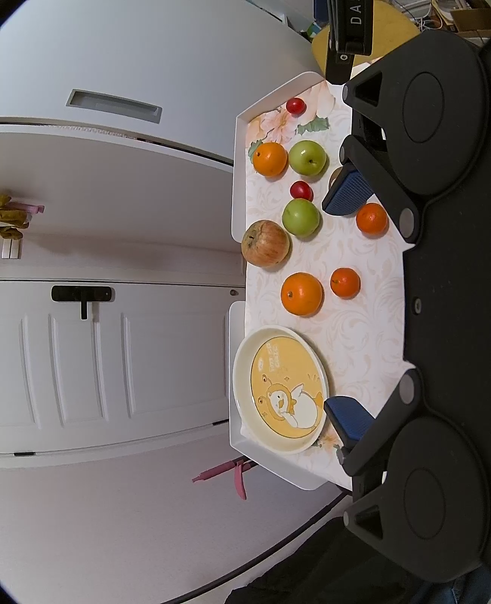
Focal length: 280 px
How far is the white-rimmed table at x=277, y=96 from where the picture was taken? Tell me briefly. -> Roughly 16.2 inches from the viewpoint.
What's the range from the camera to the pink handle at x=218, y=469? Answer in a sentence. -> That's 22.6 inches.
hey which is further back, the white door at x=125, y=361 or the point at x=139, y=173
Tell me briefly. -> The white door at x=125, y=361, I'd say.
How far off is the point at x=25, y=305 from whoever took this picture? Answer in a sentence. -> Its depth is about 33.8 inches.
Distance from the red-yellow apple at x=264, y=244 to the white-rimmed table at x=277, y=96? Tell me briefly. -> Looks like 11.7 inches.
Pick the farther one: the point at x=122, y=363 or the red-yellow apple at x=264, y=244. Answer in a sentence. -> It's the point at x=122, y=363.
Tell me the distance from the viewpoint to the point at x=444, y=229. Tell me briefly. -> Roughly 1.9 inches.
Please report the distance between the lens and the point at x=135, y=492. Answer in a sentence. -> The point at x=135, y=492 sits about 33.2 inches away.
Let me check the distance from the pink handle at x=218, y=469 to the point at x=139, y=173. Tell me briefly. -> Estimated: 27.6 inches.
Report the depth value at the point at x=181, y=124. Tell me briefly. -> Somewhere near 19.2 inches.
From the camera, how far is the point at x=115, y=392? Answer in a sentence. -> That's 44.2 inches.
